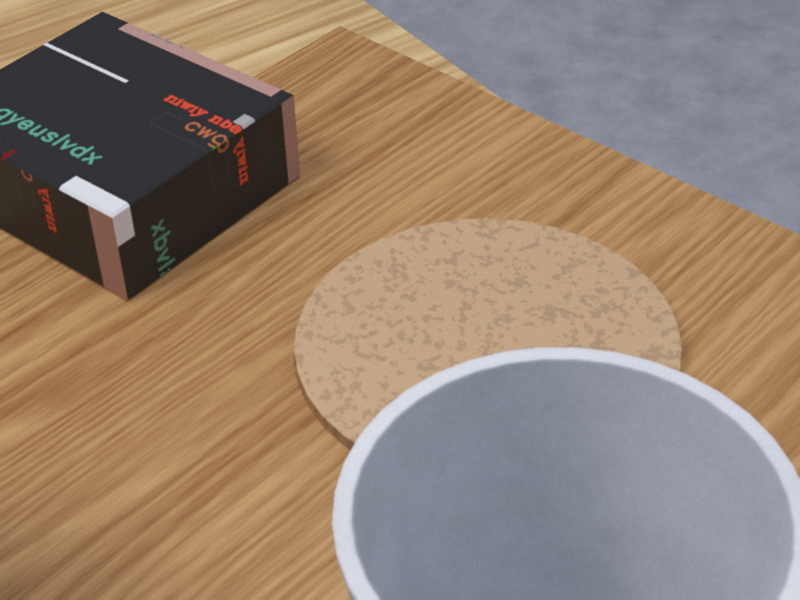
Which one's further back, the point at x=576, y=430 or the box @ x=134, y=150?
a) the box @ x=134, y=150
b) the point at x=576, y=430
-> a
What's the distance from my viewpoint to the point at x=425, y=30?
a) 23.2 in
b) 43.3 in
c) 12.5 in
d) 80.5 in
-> d
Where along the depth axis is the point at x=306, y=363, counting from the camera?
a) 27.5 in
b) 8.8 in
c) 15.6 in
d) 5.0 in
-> c
